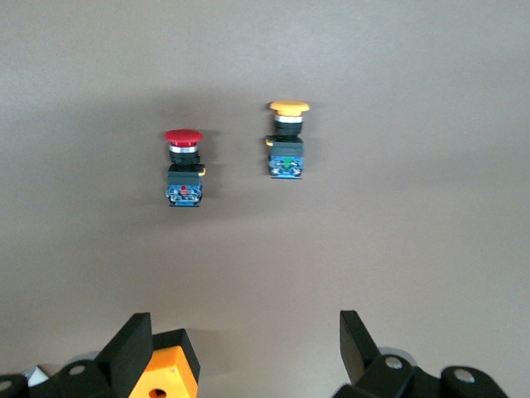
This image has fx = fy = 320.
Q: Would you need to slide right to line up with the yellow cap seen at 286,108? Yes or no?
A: Yes.
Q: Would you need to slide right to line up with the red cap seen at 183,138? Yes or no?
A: No.
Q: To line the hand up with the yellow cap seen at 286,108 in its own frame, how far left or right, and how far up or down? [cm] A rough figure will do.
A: Right by 3 centimeters, up by 13 centimeters.
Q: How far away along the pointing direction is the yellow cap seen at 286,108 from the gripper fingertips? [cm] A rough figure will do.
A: 16 centimeters.
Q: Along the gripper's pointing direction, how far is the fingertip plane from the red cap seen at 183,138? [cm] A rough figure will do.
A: 16 centimeters.
